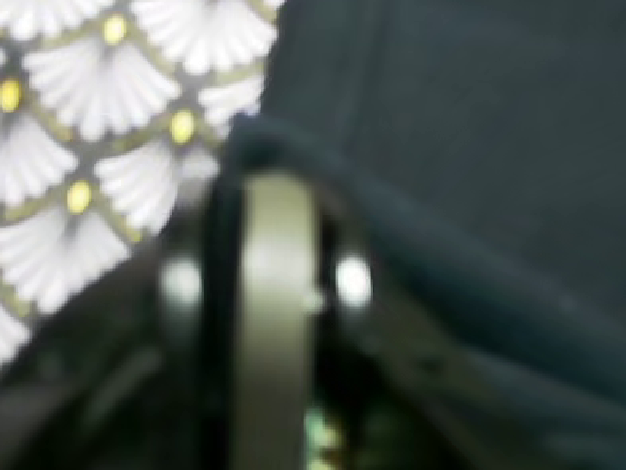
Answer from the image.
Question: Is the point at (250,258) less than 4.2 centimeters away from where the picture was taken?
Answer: No.

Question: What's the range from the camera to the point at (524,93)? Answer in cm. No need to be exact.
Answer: 20

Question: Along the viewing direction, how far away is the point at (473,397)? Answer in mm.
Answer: 83

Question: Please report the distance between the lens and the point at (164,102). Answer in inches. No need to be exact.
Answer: 8

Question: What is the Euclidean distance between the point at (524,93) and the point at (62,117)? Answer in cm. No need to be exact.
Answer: 10

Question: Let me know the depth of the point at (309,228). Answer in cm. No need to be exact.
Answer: 10

